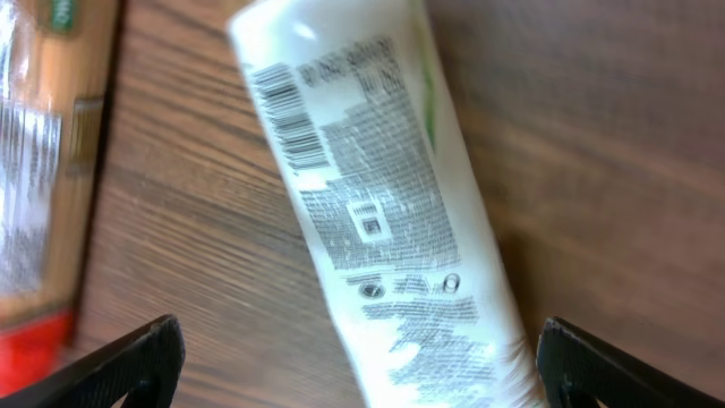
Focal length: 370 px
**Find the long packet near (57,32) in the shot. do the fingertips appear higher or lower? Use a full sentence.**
The fingertips are lower in the shot.

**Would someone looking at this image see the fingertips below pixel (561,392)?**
No.

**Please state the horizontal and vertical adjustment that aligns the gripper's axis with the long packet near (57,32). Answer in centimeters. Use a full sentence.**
The alignment correction needed for the long packet near (57,32) in gripper coordinates is 9.6 centimeters left and 7.2 centimeters up.

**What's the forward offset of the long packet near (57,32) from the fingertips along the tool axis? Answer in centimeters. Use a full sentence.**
In the gripper's forward direction, the gap from the tips to the long packet near (57,32) measures 5.5 centimeters.

